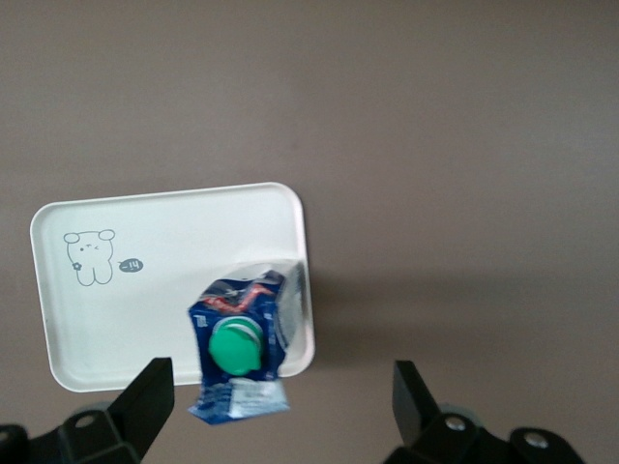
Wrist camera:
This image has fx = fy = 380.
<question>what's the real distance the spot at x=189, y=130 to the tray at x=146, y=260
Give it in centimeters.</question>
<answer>15.5 centimeters.</answer>
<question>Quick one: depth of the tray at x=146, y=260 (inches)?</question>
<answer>16.7 inches.</answer>
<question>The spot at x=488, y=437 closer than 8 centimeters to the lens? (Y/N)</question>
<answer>N.</answer>
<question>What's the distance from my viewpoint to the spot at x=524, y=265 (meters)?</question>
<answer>0.416 meters.</answer>
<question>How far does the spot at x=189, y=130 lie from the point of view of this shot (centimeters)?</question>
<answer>41.3 centimeters.</answer>
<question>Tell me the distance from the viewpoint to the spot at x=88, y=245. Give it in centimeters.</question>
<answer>42.4 centimeters.</answer>
